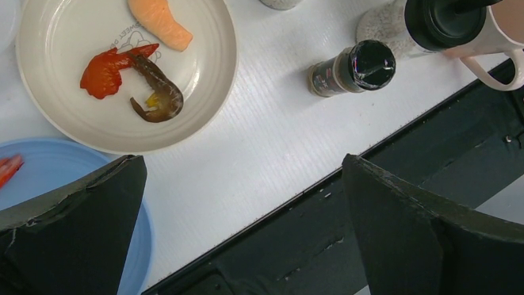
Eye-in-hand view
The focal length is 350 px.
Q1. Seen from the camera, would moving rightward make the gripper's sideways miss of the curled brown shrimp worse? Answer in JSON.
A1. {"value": "yes"}

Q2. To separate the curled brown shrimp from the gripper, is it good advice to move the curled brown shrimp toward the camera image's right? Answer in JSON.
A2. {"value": "no"}

